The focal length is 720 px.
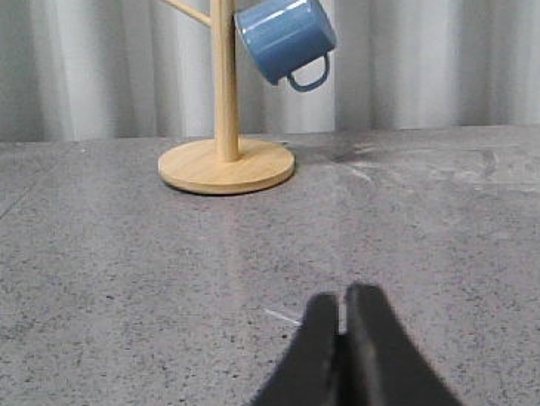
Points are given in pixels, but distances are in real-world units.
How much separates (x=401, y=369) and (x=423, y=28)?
71.9cm

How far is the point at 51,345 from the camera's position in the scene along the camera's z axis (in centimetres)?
42.4

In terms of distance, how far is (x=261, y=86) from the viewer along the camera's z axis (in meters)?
0.79

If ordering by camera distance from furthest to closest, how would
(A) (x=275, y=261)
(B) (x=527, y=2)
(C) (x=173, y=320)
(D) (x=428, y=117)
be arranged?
(D) (x=428, y=117)
(B) (x=527, y=2)
(A) (x=275, y=261)
(C) (x=173, y=320)

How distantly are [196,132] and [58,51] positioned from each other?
163 mm

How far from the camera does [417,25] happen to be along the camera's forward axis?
75.9 centimetres

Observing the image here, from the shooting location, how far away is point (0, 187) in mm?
683

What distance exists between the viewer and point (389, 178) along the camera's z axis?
0.65m

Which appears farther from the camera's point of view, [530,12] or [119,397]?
[530,12]

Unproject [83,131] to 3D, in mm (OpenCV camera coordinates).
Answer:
(-199, -78, 805)

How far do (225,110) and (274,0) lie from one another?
0.10 meters

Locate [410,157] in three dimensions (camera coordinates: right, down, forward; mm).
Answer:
(138, -44, 701)

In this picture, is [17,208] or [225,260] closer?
[225,260]

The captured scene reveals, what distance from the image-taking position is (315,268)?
488 mm

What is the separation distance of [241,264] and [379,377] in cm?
41.7

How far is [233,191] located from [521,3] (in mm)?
384

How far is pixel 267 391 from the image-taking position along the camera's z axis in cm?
8.6

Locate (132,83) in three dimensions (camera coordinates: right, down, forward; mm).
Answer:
(-150, -131, 808)

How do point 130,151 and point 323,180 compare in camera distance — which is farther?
point 130,151

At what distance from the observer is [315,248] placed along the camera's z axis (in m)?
0.52

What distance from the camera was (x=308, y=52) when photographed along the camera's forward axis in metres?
0.60

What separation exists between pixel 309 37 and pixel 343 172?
13.8 centimetres

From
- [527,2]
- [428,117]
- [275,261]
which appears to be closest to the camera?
[275,261]
